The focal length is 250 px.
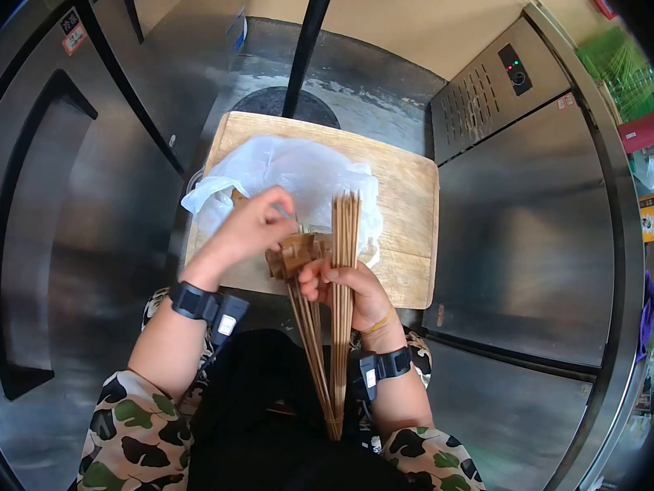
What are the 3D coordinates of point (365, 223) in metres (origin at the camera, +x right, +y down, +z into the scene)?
(0.061, -0.036, 0.400)

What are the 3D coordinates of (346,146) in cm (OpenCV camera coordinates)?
(4.2, -20.1, 48.4)

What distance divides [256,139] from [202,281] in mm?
267

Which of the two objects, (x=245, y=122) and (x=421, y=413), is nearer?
(x=421, y=413)

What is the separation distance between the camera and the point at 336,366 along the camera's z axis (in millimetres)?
322

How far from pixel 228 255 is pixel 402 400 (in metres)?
0.292

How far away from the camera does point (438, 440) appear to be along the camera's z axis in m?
0.234

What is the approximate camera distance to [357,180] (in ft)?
1.243

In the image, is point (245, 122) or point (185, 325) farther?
point (245, 122)

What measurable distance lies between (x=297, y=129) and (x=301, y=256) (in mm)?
271

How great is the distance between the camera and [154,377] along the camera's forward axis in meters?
0.196

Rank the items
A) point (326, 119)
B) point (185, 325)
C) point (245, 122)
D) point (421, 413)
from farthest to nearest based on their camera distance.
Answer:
point (326, 119)
point (245, 122)
point (421, 413)
point (185, 325)

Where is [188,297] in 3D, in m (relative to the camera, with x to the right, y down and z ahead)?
(-0.147, 0.055, 0.235)

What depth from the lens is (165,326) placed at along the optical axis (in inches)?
8.53

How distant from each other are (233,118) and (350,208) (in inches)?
12.62

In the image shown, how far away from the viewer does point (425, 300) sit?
1.624 ft

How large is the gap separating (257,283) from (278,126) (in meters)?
0.300

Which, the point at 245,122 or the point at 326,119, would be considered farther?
the point at 326,119

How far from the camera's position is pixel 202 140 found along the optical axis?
604 millimetres

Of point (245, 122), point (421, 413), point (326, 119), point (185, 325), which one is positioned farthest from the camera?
point (326, 119)

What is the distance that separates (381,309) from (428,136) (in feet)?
3.266

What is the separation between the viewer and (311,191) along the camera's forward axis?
1.187 ft

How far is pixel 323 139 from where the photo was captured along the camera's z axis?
468mm
